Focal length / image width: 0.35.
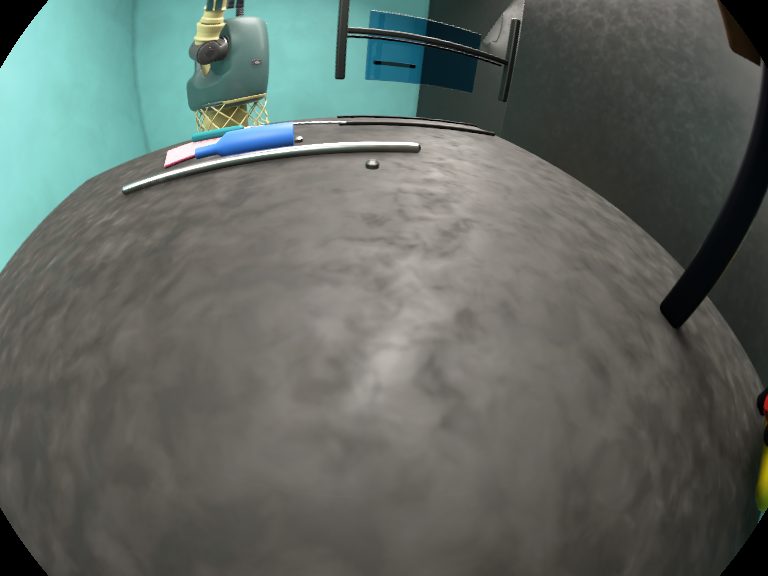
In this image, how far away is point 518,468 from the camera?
0.108 metres

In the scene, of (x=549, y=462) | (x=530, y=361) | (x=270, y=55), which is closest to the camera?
(x=549, y=462)

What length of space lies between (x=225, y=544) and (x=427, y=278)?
22.3 cm

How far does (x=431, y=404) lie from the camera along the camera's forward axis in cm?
13.7

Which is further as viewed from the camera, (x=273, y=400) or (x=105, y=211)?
(x=105, y=211)

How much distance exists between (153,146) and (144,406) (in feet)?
11.019

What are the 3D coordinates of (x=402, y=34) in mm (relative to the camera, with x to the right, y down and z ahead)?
(47, -641, 456)

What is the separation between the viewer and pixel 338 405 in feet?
0.435

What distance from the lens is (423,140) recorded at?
1.887 feet

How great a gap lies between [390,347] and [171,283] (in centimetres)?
19.7

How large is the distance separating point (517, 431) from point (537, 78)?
51.63 inches

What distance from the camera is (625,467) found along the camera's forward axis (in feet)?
0.312

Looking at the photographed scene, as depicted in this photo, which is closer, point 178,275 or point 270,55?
point 178,275

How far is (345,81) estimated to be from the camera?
2183 mm

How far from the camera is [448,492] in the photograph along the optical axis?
101mm

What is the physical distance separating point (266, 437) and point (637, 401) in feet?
0.866

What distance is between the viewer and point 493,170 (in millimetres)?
458

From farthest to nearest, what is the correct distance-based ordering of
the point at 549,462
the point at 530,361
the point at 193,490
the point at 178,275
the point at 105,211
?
the point at 105,211 > the point at 178,275 > the point at 530,361 > the point at 549,462 > the point at 193,490

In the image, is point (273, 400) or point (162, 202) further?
point (162, 202)

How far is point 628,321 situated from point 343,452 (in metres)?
0.288

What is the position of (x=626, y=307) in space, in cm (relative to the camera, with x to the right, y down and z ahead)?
(26.7, 2.1, 20.7)

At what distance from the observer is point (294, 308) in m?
0.178

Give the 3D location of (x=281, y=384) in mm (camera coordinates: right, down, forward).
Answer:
(-58, 55, 137)
